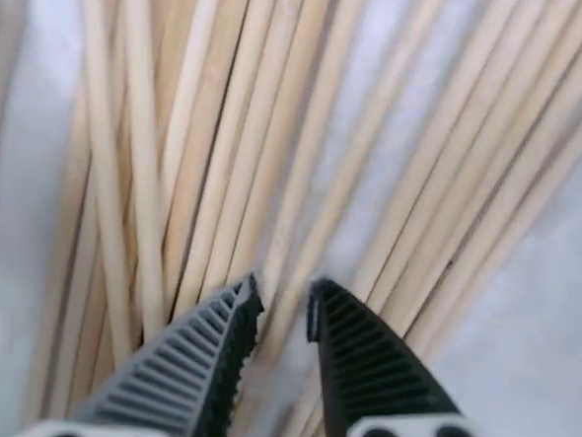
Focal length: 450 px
So how far away from us is point <558, 254> in this picture?
(1) 31 millimetres
(2) 49 millimetres
(3) 119 millimetres
(4) 76 millimetres
-> 3
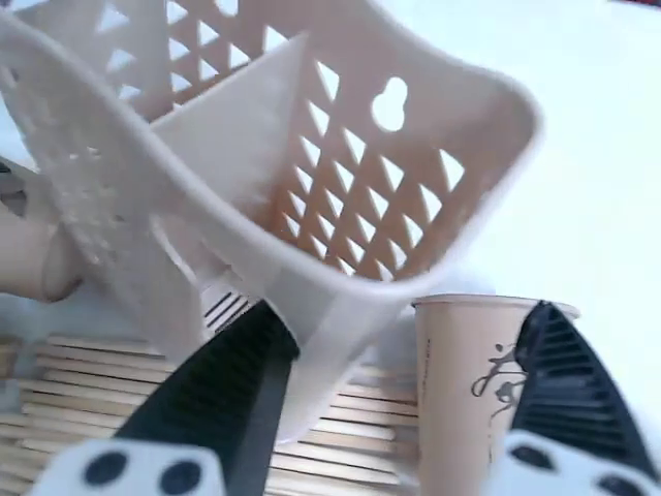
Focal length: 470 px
So how far away from us is point <640, 69> in this picture?
(1) 305 millimetres
(2) 460 millimetres
(3) 692 millimetres
-> 1
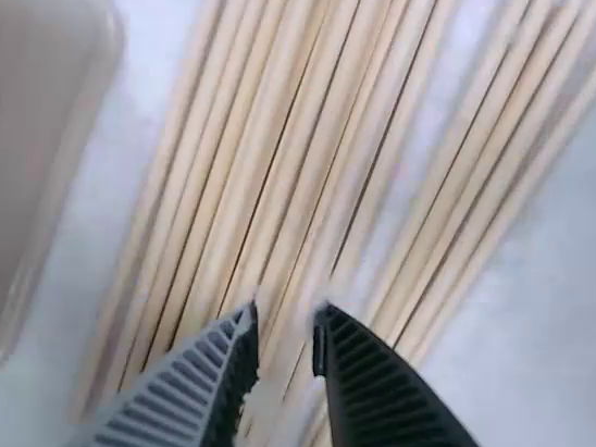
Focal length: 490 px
So how far away from us is point <549, 432> in this picture?
(1) 401 millimetres
(2) 258 millimetres
(3) 166 millimetres
-> 3
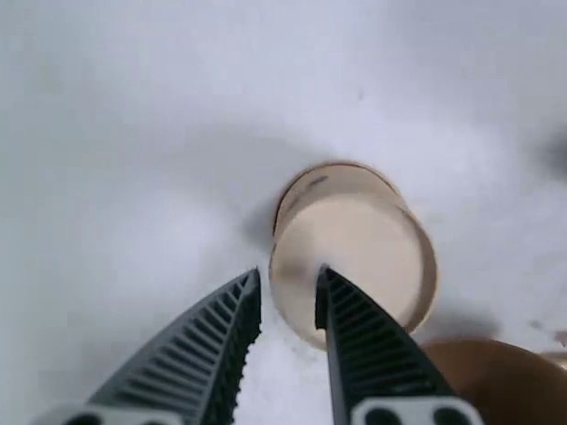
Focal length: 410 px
So how far away from us is point <327, 145> in this picture?
(1) 933 millimetres
(2) 205 millimetres
(3) 437 millimetres
(4) 96 millimetres
-> 2
